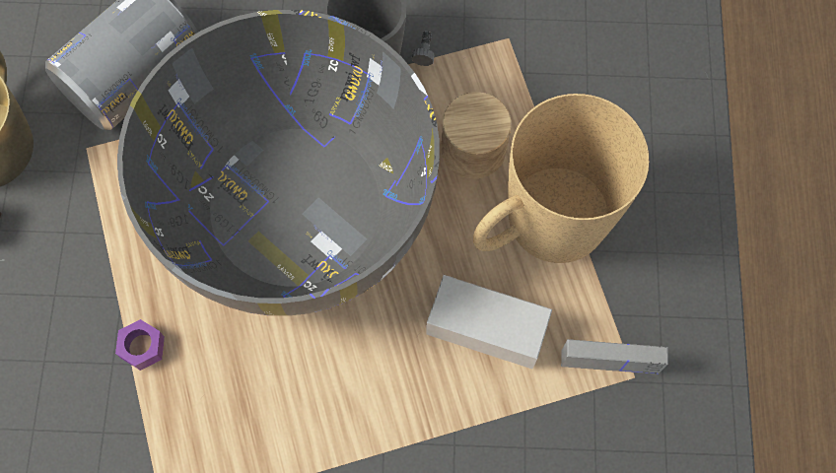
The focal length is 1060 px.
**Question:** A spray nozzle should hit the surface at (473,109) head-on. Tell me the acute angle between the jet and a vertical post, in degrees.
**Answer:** 0

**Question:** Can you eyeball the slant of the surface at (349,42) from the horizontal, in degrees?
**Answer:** 86

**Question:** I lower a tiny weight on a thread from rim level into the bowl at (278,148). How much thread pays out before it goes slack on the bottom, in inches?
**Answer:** 4.4

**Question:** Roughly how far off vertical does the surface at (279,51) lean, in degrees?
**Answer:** 14

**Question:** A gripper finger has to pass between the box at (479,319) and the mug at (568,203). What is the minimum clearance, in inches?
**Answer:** 1.0

